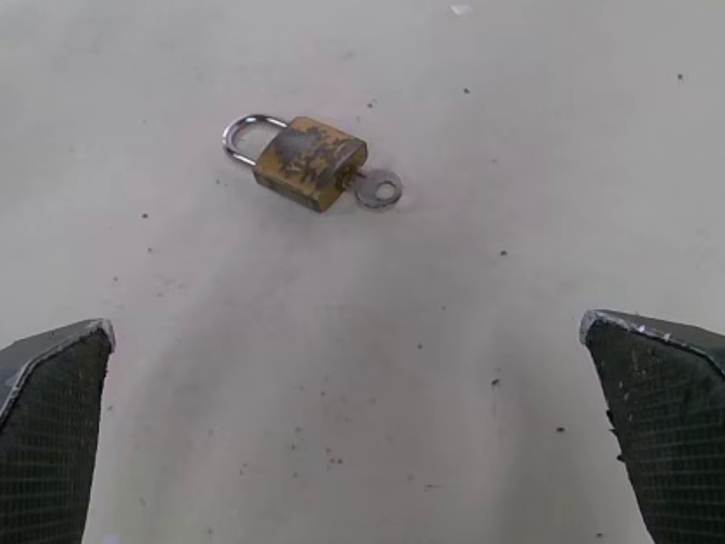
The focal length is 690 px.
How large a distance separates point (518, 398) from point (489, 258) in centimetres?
3.7

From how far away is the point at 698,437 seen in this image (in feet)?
0.260

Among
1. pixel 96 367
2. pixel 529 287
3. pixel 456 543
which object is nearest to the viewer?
pixel 96 367

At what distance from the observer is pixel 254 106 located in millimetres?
205

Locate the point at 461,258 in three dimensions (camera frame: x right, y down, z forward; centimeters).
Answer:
(2.3, -0.3, 16.8)

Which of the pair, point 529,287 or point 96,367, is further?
point 529,287

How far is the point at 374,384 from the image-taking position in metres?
0.150

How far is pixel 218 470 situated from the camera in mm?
141

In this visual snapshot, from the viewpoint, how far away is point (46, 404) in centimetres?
7.2

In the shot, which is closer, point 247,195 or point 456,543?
point 456,543

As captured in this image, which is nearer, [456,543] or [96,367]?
[96,367]

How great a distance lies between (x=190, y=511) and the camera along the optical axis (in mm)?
135

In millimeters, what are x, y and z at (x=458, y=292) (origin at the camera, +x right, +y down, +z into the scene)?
(22, 5, 162)

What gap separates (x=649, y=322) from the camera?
9.6 centimetres

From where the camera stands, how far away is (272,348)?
15.8 centimetres

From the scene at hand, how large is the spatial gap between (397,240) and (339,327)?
2.8cm

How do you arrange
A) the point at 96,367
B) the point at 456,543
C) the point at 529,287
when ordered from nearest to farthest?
1. the point at 96,367
2. the point at 456,543
3. the point at 529,287

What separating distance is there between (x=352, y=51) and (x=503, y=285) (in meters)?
0.095

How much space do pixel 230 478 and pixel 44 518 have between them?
74 millimetres

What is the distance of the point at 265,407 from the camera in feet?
0.489

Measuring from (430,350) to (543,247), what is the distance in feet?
0.123

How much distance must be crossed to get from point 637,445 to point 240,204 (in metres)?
0.122

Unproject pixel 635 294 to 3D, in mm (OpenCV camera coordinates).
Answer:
(59, 5, 156)
